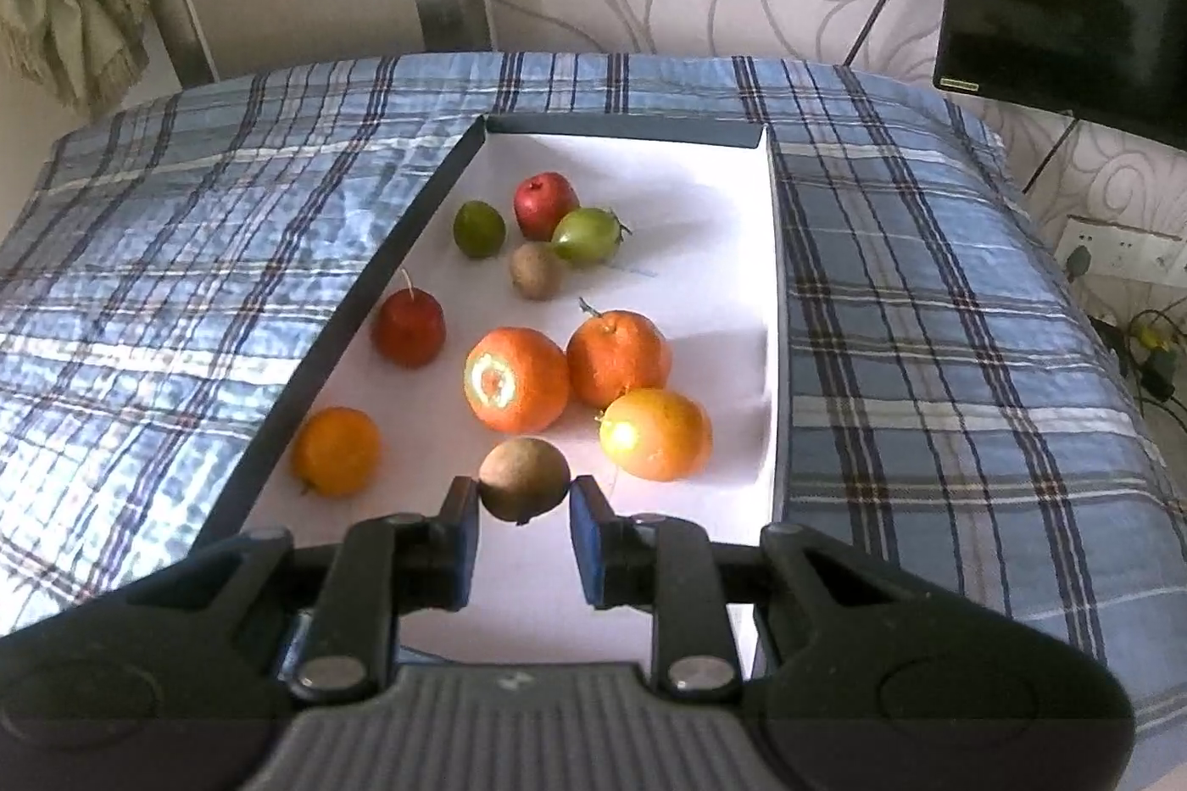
Input: Please determine how far apart the red apple at (543, 197) and the white tray at (699, 266) are. [inches] Just the number.
Output: 3.3
Input: To pick up the red apple at (543, 197), how wide is it across in inches? Just the number.
Output: 1.3
Input: Could you check which is nearer to the camera, the white tray or the kiwi at (525, 473)?
Output: kiwi
Input: How far does the camera sit from the red apple at (543, 197) in inches? Just the number.
Output: 12.2
